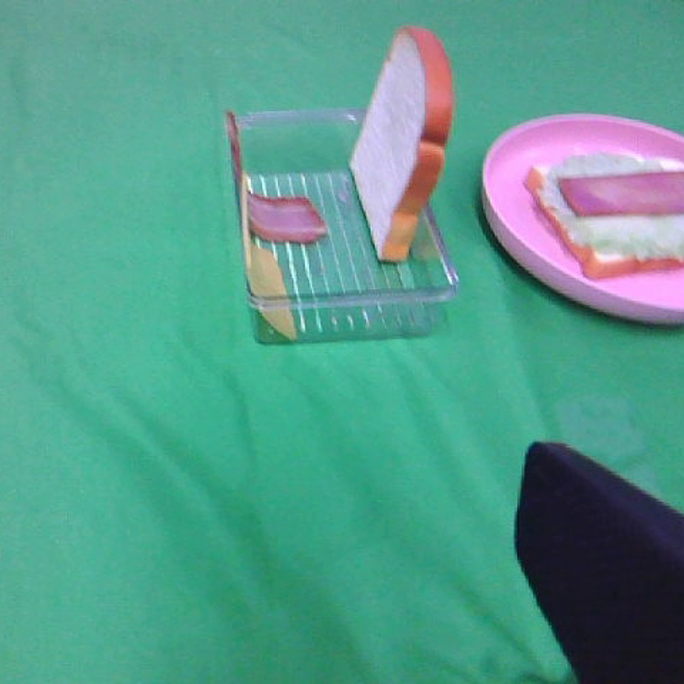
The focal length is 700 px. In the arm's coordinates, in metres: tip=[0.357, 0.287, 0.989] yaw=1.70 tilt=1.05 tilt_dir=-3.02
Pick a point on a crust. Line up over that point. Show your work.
Crust: pixel (599, 270)
Where the gripper would land: below the image
Error right in the image ≈ 0.252 m
Error up in the image ≈ 0.283 m
Image right, in the arm's axes = (cos(yaw), sin(yaw)) = (cos(1.70), sin(1.70)) = (-0.129, 0.992)
Image up, in the arm's axes = (-sin(yaw), cos(yaw)) = (-0.992, -0.129)
Move = error right · image right + error up · image up = 0.252 · (-0.129, 0.992) + 0.283 · (-0.992, -0.129) = (-0.313, 0.213) m
Target = tip + move = (0.357, 0.287) + (-0.313, 0.213) = (0.044, 0.500) m
Distance to move = √((-0.313)² + 0.213²) = 0.379 m
Lined up already (within 0.02 m)? 0.379 ≥ 0.02, so no
